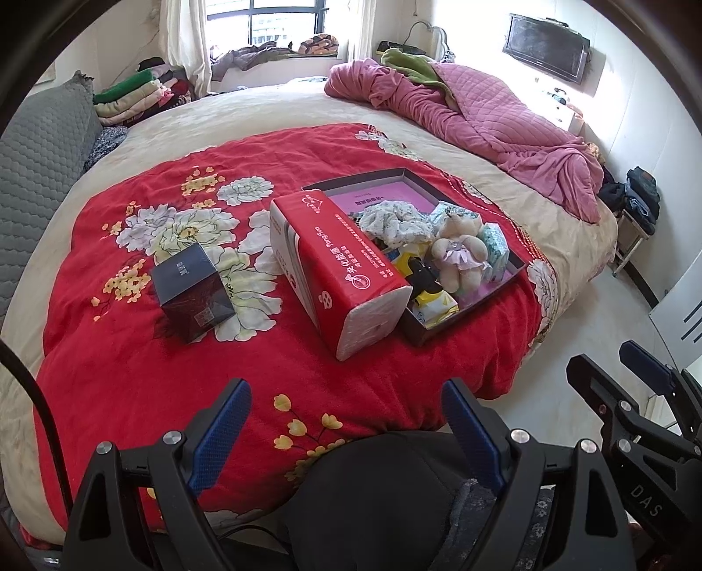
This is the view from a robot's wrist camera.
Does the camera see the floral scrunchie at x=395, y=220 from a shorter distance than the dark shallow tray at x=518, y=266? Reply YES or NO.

YES

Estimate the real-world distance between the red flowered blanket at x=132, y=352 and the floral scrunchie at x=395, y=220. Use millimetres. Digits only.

349

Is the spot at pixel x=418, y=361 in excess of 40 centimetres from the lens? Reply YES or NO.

NO

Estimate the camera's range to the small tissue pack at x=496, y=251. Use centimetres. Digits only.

31.7

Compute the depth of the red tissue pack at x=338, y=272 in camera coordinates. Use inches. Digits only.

9.0

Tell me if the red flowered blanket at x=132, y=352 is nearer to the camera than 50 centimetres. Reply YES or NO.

YES

